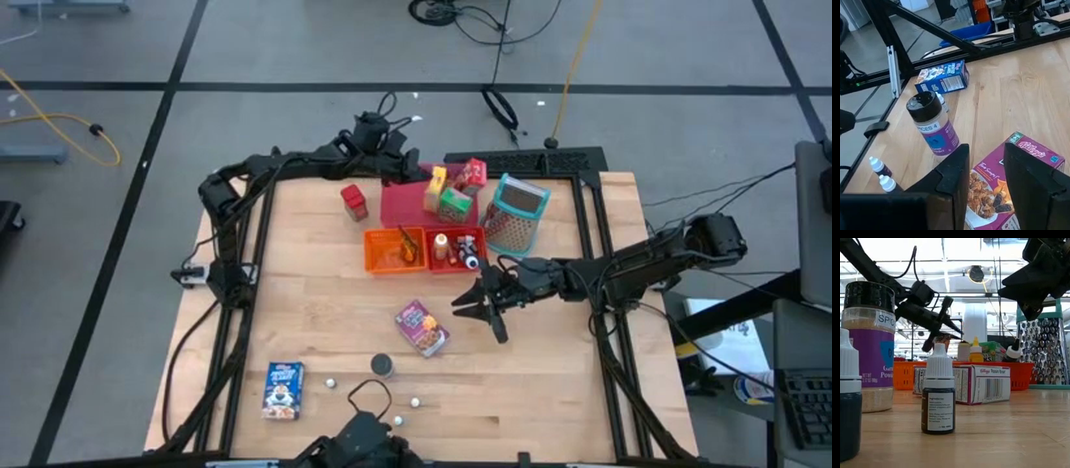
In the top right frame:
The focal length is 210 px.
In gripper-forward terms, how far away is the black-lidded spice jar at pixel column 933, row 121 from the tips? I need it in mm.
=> approximately 160 mm
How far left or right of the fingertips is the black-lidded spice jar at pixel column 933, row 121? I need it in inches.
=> 2.1 in left
